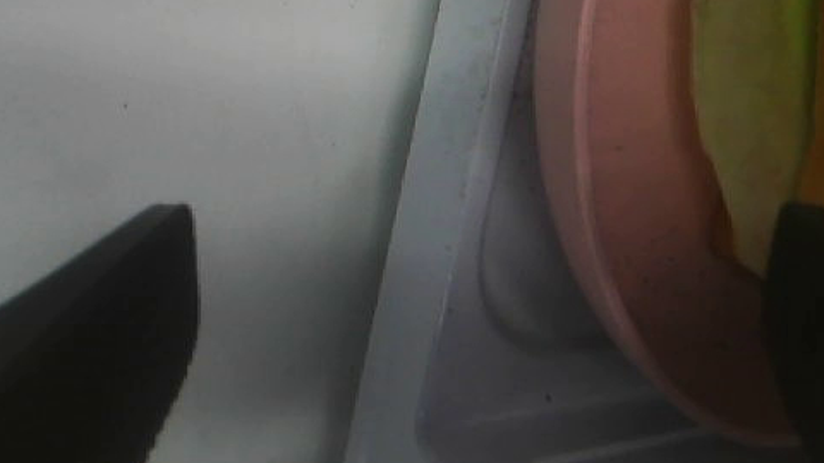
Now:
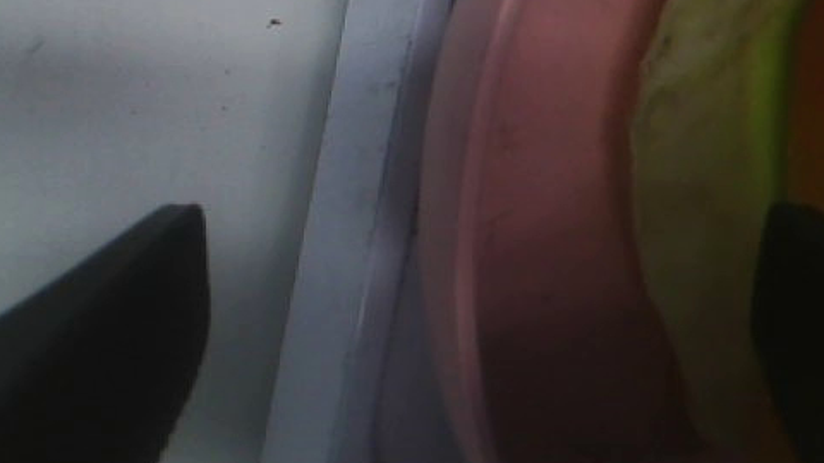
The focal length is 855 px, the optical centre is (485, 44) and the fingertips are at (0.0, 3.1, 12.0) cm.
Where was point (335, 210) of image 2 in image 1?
[450, 77]
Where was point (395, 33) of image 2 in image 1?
out of view
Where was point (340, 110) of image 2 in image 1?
[452, 1]
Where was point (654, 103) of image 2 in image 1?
out of view
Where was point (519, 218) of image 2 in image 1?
[602, 82]
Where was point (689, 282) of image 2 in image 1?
[737, 139]
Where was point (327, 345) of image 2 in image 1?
[445, 182]
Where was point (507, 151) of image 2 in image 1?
[599, 22]
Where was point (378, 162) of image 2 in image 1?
[491, 33]
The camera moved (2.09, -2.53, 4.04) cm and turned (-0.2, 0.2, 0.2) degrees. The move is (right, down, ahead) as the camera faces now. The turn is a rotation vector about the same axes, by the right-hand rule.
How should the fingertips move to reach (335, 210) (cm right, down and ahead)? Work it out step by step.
Match in image 1: (450, 77)
Lens distortion: small
Corrected for the turn = (450, 77) rotated by (0.2, -0.2, -0.2) degrees = (447, 74)
Disparity in y = 74 - 210 = -136 px
Pixels from centre = 74 - 44 = 30 px
Depth = (focal length · move down - pixels from centre · move ahead) / disparity = (855 · (-2.53) - 30 · 4.04) / (-136) = (-2163.15 - 121.2) / (-136) = -2284.35 / (-136) = 16.8 cm
Right of the camera = (x - centre x) · depth / focal length = (335 - 485) · 16.8 / 855 = -2.9 cm
Down from the camera = (y - centre y) · depth / focal length = (210 - 44) · 16.8 / 855 = 3.3 cm
Offset = (right, down, depth) - fingertips = (-2.9, 3.3, 16.8) - (0.0, 3.1, 12.0) = (-2.9, 0.2, 4.8) cm
If I closed now, would that point be between the fingertips? no
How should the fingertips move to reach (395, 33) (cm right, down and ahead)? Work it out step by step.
Match in image 1: out of view, so can't triangulate
Depth ≈ 16.2 cm
Right of the camera = (x - centre x) · depth / focal length = (395 - 485) · 16.2 / 855 = -1.7 cm
Down from the camera = (y - centre y) · depth / focal length = (33 - 44) · 16.2 / 855 = -0.2 cm
Offset = (right, down, depth) - fingertips = (-1.7, -0.2, 16.2) - (0.0, 3.1, 12.0) = (-1.7, -3.3, 4.2) cm
If I closed now, would that point be between the fingertips? no
